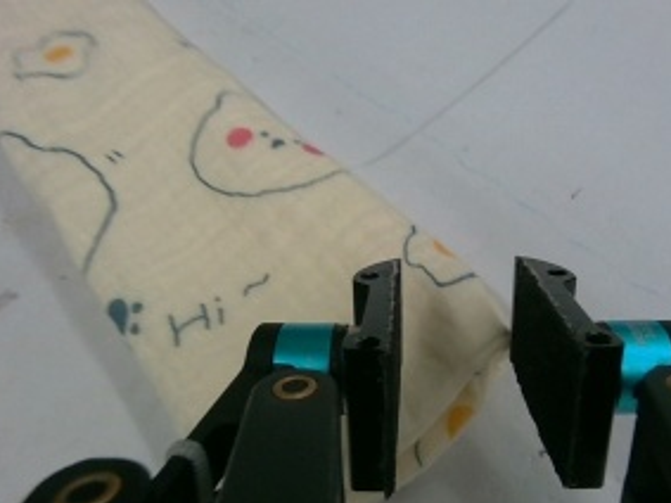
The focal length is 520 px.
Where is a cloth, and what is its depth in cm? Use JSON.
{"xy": [221, 226], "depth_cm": 13.9}
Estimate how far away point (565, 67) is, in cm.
17.4
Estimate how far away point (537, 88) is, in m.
0.171
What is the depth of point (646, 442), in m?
0.067
